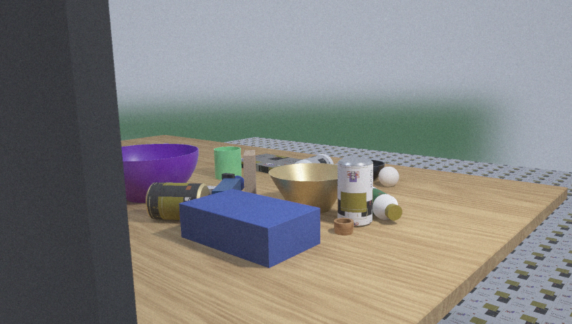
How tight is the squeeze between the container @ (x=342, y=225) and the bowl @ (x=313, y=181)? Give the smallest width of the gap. Roughly 76 millimetres.
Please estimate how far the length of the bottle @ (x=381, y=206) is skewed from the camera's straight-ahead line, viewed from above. Roughly 15°.
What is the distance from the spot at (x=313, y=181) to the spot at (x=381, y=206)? Roughly 138 millimetres.
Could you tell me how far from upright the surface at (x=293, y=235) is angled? Roughly 0°.
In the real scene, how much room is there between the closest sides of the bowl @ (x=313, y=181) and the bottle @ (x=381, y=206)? Roughly 34 millimetres.
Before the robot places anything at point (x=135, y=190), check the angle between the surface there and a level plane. Roughly 53°.
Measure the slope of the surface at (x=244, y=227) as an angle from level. Roughly 90°.
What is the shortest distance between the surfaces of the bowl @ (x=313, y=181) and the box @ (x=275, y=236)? Roughly 67 millimetres.
